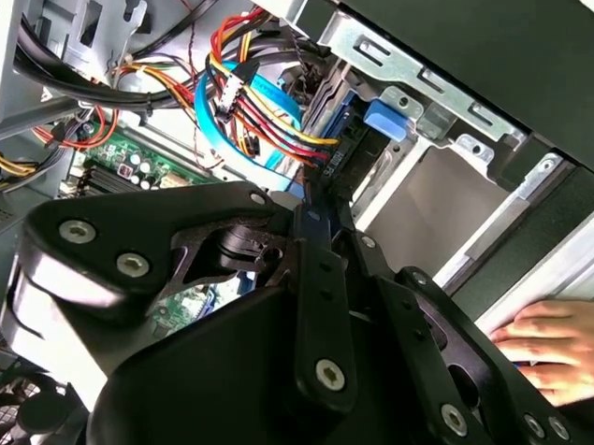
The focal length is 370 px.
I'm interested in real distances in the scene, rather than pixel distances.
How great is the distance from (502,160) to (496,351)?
0.252 ft

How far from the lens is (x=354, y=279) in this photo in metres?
0.112

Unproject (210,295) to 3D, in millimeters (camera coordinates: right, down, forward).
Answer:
(-86, 73, 365)

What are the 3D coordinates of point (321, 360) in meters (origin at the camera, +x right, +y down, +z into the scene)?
(0.004, 0.025, 0.066)

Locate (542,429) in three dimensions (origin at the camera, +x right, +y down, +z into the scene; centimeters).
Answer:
(5.2, 4.4, 7.9)

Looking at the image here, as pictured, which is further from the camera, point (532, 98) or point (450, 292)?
point (450, 292)

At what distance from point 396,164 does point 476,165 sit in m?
0.034

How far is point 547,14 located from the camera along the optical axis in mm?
112

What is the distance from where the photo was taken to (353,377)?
66 millimetres

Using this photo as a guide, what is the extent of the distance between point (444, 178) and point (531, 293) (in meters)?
0.218

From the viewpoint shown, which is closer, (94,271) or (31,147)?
(94,271)

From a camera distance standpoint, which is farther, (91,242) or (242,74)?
(242,74)

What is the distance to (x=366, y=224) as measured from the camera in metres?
0.169

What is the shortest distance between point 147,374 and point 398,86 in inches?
4.91

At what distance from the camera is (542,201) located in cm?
14.1

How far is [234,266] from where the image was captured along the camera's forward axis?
10.8 cm

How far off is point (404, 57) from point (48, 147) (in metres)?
0.260

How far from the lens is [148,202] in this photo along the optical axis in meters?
0.087

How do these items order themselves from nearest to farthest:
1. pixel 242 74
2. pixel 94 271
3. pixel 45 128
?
pixel 94 271, pixel 242 74, pixel 45 128

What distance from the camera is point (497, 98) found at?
124mm

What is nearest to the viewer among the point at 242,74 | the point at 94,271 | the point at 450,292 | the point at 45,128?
the point at 94,271

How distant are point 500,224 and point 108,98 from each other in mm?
226

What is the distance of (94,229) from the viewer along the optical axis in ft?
0.237
